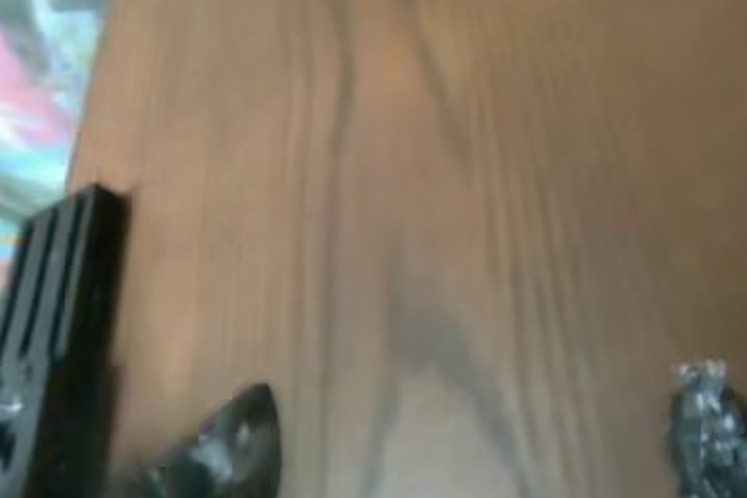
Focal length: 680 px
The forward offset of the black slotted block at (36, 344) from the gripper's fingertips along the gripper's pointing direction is 19.2 cm.
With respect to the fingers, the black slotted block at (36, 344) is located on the left.
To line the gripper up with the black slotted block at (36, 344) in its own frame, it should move 20.4 cm left and 12.4 cm down.
